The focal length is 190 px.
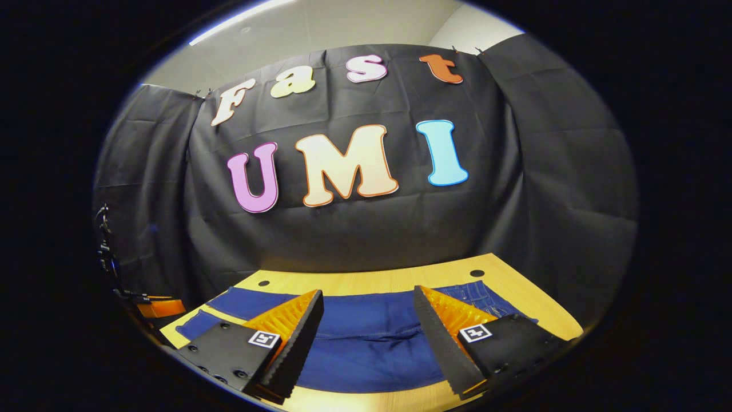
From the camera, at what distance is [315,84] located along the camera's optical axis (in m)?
0.721

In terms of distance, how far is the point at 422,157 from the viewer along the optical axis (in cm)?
75.8

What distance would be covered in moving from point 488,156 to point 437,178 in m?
0.316

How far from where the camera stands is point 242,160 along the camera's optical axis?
0.758 meters

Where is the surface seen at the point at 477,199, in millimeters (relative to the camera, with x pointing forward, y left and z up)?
(754, -529, 57)

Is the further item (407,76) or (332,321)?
(407,76)

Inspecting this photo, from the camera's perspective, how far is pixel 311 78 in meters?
0.715

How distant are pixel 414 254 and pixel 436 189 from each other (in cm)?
34.1

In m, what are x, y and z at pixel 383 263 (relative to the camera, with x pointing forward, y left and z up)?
(0.815, -0.085, -0.273)

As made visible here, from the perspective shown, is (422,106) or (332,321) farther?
(422,106)

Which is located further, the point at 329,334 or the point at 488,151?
the point at 488,151

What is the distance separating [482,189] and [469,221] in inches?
7.28

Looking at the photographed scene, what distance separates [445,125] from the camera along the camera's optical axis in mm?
729

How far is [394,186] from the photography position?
2.534 feet

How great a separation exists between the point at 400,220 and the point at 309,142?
22.19 inches

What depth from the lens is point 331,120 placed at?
0.756m

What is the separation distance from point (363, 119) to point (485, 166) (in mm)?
628

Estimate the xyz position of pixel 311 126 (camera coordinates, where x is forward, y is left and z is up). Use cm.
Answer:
(74.9, 24.6, 44.1)

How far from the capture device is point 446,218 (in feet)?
2.531

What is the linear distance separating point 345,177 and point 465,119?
2.252ft

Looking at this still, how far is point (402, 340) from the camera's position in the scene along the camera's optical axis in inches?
12.49
